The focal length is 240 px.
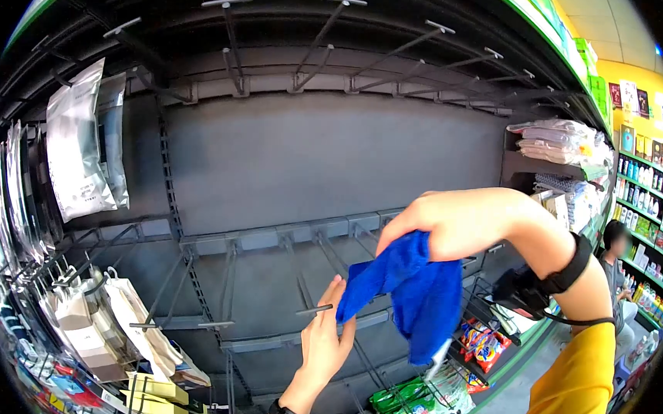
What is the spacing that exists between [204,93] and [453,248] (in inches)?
15.60

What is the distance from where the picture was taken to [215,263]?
1.433 ft

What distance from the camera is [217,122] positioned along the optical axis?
1.165 feet

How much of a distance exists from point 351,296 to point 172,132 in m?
0.389

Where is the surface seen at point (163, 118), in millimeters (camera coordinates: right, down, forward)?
(-295, -155, 320)

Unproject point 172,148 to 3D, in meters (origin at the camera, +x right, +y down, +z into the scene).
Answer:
(-0.282, -0.103, 0.344)

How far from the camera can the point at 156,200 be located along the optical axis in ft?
1.189

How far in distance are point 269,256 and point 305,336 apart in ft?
0.630

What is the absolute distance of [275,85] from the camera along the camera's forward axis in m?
0.337

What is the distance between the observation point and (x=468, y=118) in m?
0.496

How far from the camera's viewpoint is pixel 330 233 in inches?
17.77

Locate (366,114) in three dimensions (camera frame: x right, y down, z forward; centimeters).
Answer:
(6.7, -17.5, 42.3)

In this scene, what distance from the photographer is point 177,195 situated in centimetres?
37.5

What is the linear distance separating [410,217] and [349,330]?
201 mm

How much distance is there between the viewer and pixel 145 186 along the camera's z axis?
0.350 meters

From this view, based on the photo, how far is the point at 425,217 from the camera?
166 millimetres
